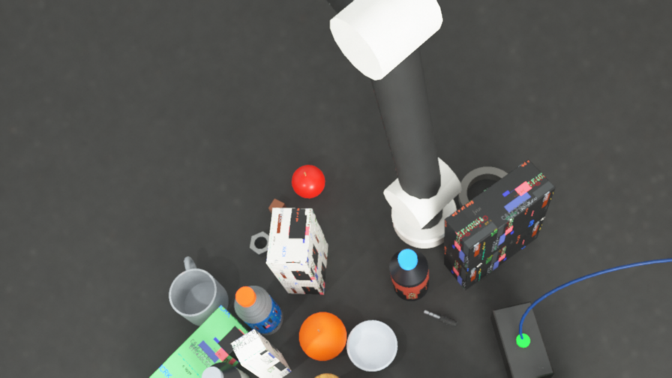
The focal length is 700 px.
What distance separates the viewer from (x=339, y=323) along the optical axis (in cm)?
116.3

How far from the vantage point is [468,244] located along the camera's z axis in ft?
3.330

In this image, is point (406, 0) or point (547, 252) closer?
point (406, 0)

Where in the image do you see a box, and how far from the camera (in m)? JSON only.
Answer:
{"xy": [298, 250], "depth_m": 1.094}

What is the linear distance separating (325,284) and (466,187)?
31.0cm

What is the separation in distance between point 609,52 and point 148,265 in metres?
0.979

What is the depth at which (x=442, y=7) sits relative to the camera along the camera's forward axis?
1460 mm

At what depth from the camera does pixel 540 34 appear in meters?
1.402

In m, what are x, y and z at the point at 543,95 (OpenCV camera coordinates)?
(0.400, -0.180, 1.345)

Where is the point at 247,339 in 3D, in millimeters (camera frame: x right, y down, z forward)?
(-131, 222, 1032)

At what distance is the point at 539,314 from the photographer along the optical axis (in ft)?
3.868

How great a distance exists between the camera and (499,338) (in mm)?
1138

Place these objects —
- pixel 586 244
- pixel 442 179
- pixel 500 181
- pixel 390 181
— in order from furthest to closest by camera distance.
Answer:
1. pixel 390 181
2. pixel 586 244
3. pixel 442 179
4. pixel 500 181

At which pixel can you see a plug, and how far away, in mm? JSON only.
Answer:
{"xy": [442, 319], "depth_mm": 1186}

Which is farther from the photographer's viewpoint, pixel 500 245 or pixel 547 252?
pixel 547 252

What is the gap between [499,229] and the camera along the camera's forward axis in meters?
1.026

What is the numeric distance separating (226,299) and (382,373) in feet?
1.006

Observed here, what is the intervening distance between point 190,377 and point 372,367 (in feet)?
0.987

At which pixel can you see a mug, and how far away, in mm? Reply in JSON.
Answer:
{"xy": [196, 294], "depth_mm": 1273}

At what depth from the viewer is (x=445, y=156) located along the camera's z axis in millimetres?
1321
